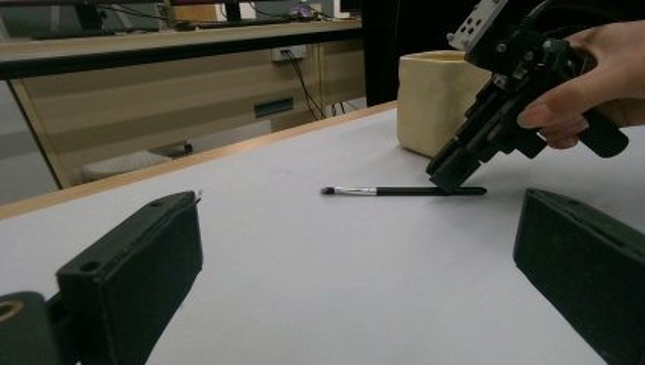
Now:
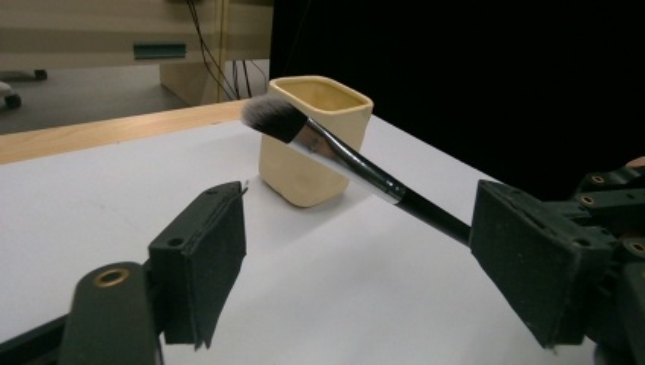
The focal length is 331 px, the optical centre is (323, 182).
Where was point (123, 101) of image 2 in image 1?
hidden
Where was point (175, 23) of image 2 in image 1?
[283, 81]
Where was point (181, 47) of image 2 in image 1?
[289, 101]
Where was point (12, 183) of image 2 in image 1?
[227, 166]
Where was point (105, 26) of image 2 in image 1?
[234, 95]
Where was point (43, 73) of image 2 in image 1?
[190, 147]
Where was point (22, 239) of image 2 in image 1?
[245, 191]
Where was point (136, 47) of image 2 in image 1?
[256, 108]
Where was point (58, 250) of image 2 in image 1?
[269, 195]
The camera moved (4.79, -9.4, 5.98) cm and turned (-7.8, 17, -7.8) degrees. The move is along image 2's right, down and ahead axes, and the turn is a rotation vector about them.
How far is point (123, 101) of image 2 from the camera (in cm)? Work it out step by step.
Same point in image 1: hidden, so can't triangulate
Estimated depth ~ 169.0 cm
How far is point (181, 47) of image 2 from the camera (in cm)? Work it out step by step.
Same point in image 1: (289, 101)
Lens distortion: small
Without the rotation = (289, 101) rotated by (7.8, -17, 7.8) degrees = (196, 31)
Parallax in y = 31 - 47 = -16 px
Pixels from centre = 31 - 182 = -151 px
Depth = (focal length * move down - pixels from centre * move ahead) / parallax = (331 * (-9.4) - (-151) * 5.98) / (-16) = (-3111.4 - (-902.98)) / (-16) = -2208.42 / (-16) = 138.0 cm
